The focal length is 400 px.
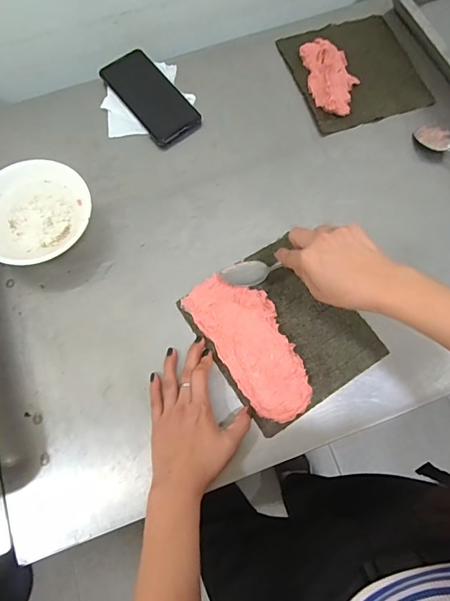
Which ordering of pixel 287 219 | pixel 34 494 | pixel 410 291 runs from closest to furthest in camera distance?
1. pixel 410 291
2. pixel 34 494
3. pixel 287 219

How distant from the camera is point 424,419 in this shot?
1156mm

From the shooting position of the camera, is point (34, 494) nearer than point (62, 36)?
Yes

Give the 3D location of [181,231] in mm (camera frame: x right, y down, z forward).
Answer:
(-58, -92, 540)

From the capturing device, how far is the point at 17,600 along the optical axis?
104.0 centimetres

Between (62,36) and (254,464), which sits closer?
(254,464)

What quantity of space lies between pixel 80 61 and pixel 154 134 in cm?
19.0

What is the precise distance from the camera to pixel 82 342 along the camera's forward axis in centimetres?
49.1

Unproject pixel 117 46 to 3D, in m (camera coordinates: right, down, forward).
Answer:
(-0.165, -0.392, 0.623)

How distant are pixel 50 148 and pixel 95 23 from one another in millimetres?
197

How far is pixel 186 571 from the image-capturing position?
33.0 cm

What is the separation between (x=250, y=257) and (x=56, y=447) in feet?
1.032

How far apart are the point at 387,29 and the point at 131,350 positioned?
0.633 metres

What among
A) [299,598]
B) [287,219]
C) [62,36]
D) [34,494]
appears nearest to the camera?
[299,598]

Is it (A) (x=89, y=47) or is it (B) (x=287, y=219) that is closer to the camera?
(B) (x=287, y=219)

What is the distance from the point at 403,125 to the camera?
1.900 ft

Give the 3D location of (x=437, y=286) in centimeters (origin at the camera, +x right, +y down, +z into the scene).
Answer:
(18.1, -1.2, 34.4)

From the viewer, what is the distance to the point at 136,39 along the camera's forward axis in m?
0.623

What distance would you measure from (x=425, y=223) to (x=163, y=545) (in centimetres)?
47.6

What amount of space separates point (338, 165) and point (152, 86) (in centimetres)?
29.9

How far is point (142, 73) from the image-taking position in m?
0.605

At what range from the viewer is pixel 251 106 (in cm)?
59.6

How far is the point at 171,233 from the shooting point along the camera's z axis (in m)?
0.538
